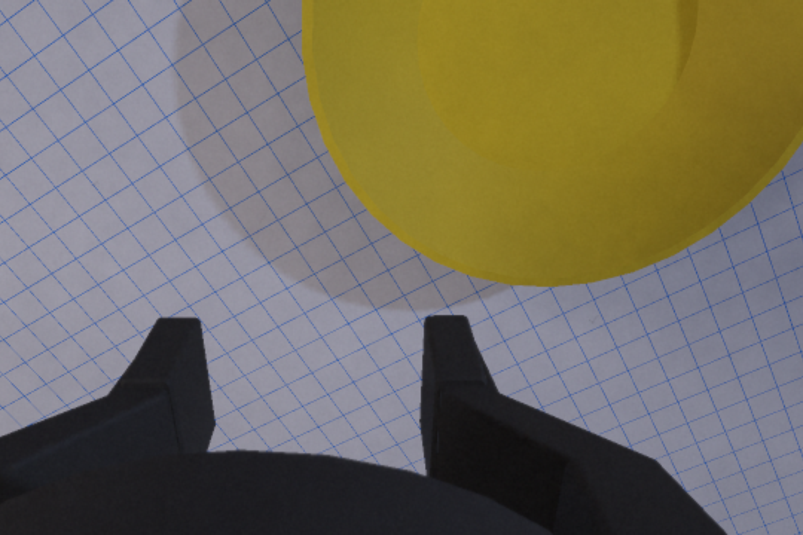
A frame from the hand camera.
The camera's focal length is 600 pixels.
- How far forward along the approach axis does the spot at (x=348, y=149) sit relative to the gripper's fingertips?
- 8.2cm from the fingertips.
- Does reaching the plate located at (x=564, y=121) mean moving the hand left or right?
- Confirmed: right.
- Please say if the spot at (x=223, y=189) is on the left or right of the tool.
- For the spot at (x=223, y=189), it's left.
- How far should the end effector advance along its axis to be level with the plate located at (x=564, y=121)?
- 9.9cm along the approach axis.
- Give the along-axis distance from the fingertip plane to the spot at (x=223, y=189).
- Something like 10.5cm.
